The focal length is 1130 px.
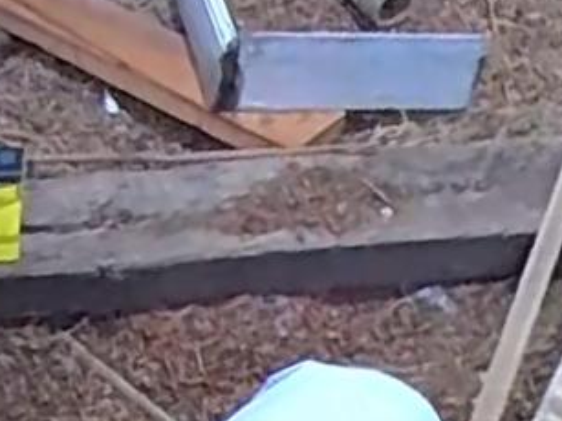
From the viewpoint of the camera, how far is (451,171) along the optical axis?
3.545 ft

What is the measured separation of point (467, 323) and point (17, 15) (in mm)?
609

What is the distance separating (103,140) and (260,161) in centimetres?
19.4

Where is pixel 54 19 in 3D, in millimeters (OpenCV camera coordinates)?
(-259, -218, 1269)

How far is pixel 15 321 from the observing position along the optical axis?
1.02 m

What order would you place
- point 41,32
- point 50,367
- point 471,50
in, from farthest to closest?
point 41,32 > point 471,50 > point 50,367

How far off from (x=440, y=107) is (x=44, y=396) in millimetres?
496

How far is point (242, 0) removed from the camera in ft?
4.24

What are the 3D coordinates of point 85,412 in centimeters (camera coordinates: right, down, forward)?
(-17.3, 17.9, 100.1)

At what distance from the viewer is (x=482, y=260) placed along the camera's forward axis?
1.06m

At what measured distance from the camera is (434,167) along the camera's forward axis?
1.08 meters

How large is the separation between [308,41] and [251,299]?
261 millimetres

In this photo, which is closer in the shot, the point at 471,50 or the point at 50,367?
the point at 50,367

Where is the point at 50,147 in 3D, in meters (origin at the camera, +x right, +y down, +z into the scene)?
(-0.241, -0.066, 1.167)

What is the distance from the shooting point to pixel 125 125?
1.18m

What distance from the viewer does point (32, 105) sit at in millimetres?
1188

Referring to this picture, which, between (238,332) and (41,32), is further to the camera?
(41,32)

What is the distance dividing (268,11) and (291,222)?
35.6 cm

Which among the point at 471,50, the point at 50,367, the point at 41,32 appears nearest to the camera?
the point at 50,367

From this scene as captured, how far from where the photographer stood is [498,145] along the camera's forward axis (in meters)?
1.09

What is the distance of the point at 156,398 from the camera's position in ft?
3.33

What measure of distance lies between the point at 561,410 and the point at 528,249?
155mm

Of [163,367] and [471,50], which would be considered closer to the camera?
[163,367]
